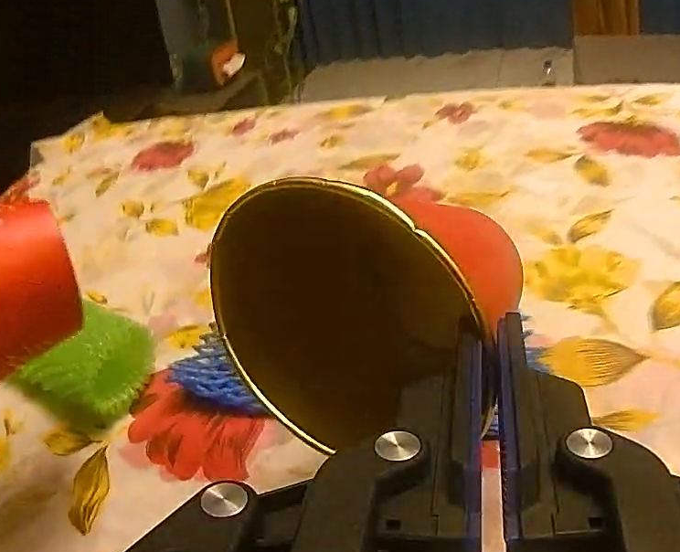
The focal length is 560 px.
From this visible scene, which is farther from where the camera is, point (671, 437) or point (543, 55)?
point (543, 55)

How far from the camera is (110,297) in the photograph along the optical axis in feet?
1.159

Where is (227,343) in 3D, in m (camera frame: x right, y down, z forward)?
(-0.030, 0.018, 0.145)

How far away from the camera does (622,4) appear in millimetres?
2510

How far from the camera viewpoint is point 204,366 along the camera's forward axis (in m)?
0.266

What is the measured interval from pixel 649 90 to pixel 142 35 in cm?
167.7

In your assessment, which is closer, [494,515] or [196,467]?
[494,515]

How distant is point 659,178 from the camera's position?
0.325 metres

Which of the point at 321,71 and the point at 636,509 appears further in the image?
the point at 321,71

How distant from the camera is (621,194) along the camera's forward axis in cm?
32.1

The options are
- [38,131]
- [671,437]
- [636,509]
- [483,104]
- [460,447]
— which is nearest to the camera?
[636,509]

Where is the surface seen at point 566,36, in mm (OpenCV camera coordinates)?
(1209, -1321, 2729)

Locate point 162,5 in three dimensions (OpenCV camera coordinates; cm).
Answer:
(-75.2, -100.4, 196.6)

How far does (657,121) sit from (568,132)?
0.079m

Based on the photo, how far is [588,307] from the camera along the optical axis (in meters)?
0.253

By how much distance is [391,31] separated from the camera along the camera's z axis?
302.5cm

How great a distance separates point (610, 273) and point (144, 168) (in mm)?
428

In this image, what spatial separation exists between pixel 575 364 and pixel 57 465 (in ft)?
0.821

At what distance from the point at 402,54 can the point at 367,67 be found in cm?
22.1

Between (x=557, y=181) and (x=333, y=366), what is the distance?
260mm

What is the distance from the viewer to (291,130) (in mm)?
515

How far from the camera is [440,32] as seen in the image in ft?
9.636

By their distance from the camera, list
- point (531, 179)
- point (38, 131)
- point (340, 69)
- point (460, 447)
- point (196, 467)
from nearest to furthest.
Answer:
point (460, 447), point (196, 467), point (531, 179), point (38, 131), point (340, 69)
